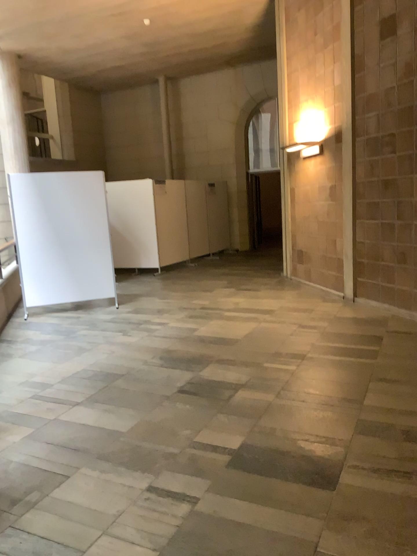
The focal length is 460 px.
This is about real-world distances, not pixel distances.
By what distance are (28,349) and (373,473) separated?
3589mm

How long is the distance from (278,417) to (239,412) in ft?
0.89

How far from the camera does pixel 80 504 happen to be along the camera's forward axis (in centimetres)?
229

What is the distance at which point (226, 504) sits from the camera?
7.34ft

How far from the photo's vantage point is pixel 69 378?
3.96 meters

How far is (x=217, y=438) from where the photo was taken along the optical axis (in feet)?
9.31

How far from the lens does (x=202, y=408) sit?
3.27 meters

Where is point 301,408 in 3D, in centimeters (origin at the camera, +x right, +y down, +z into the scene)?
(64, 91, 318)

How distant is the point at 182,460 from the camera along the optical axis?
263 cm

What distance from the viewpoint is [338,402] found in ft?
10.6

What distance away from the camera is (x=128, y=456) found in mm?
2701

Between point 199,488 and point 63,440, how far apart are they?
3.41ft

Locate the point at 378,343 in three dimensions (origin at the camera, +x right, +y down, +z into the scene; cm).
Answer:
(159, 63, 436)

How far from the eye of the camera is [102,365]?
4.23 m

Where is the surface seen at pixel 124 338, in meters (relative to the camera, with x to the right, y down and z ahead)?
(-0.92, 0.67, 4.95)

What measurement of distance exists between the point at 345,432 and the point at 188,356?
6.10 ft

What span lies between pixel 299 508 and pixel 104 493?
98cm
